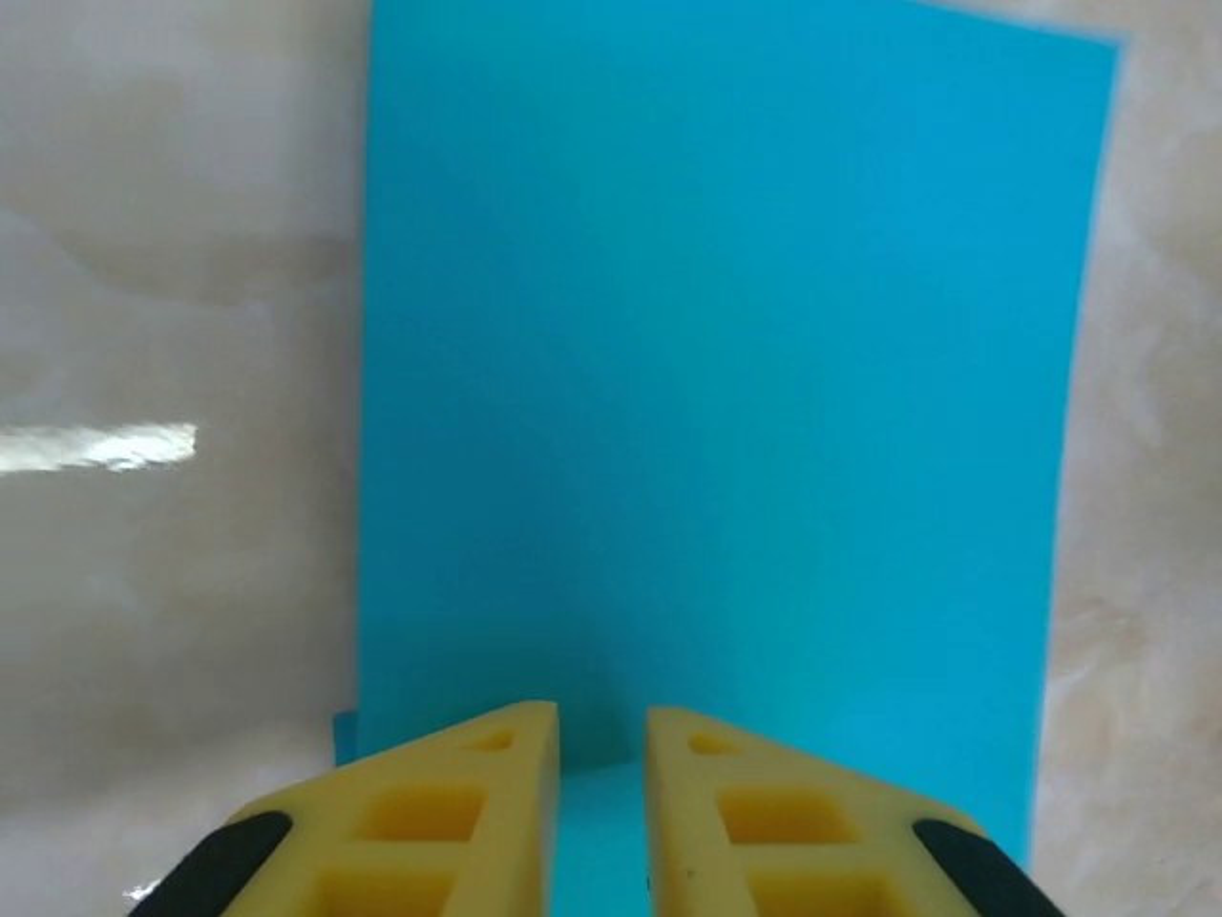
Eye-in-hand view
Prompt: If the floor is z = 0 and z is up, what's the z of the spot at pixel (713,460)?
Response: 0.023 m

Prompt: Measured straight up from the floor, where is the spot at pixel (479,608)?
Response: 0.021 m

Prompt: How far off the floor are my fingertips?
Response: 0.023 m

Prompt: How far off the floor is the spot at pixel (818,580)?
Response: 0.024 m

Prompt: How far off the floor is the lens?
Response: 0.105 m

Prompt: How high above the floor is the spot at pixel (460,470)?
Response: 0.020 m

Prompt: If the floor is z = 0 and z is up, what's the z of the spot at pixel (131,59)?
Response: 0.000 m

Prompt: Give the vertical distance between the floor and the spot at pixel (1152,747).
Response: 0.000 m

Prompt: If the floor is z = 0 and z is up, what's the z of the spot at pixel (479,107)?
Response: 0.018 m

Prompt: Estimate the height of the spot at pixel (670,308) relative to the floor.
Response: 0.022 m

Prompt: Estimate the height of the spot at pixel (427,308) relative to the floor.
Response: 0.017 m

